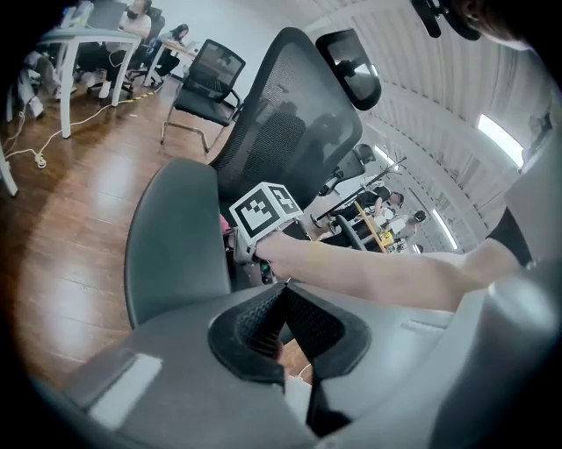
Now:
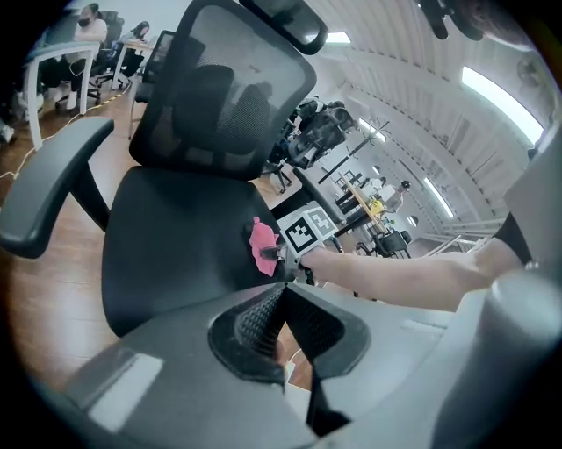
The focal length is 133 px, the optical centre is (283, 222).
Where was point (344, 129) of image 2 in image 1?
[365, 163]
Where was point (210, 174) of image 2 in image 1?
hidden
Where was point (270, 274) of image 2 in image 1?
hidden
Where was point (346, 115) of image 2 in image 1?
[369, 151]
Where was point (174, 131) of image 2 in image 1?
[246, 172]
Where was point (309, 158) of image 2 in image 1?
[330, 186]
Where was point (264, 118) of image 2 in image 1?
[319, 169]
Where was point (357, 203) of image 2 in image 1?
[370, 232]
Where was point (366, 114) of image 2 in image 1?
[382, 142]
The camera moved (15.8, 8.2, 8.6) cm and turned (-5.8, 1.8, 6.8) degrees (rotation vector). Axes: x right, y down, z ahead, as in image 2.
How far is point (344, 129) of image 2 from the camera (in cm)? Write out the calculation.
In image 1: (365, 163)
Lens distortion: too large to triangulate
Estimated depth ~ 115.8 cm
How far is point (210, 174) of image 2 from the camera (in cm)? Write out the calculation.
In image 1: hidden, so can't triangulate
Estimated depth ~ 42.7 cm
